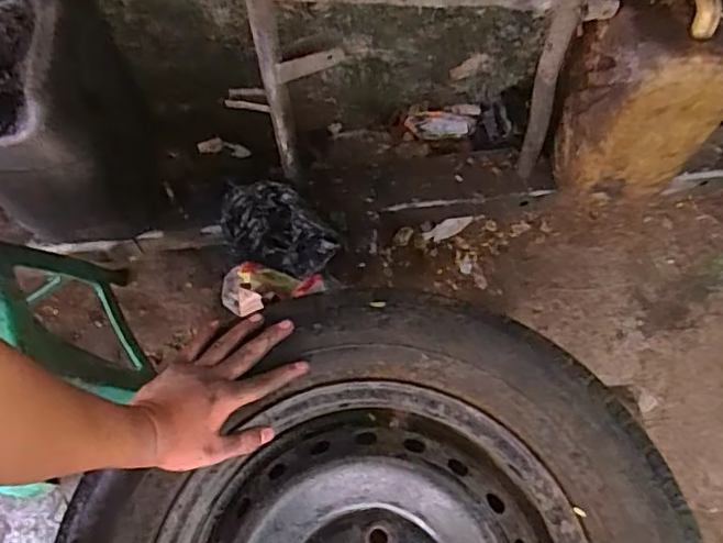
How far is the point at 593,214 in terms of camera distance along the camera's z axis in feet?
4.17

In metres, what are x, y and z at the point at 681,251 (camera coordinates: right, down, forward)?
(0.653, -0.041, 1.256)

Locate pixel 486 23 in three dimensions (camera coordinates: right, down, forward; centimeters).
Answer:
(22.5, -44.6, 111.0)

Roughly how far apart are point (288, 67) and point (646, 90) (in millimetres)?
494

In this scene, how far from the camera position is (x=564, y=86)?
1.02 meters

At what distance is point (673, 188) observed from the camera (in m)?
1.24

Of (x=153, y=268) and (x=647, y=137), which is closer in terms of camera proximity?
(x=647, y=137)

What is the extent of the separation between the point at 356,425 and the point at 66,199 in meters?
0.66

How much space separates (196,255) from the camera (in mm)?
1256

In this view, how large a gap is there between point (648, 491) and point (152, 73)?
1050 mm

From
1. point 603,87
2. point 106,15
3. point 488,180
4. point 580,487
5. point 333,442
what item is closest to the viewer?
point 580,487

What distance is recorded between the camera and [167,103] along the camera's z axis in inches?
48.17

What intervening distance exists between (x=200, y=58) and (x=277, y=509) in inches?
33.82

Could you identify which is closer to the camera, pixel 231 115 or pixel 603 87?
pixel 603 87

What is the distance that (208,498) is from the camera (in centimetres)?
56.6

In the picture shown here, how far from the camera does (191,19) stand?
3.370 feet

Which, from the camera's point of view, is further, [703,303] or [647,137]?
[703,303]

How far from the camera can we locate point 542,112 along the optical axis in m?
1.05

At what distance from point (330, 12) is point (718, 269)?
90.8 cm

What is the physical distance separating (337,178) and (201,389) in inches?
28.18

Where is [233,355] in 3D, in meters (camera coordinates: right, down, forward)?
(-0.117, 0.077, 0.561)

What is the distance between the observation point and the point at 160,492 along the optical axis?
549mm

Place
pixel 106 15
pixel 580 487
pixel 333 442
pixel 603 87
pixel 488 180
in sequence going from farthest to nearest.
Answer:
pixel 488 180 → pixel 106 15 → pixel 603 87 → pixel 333 442 → pixel 580 487
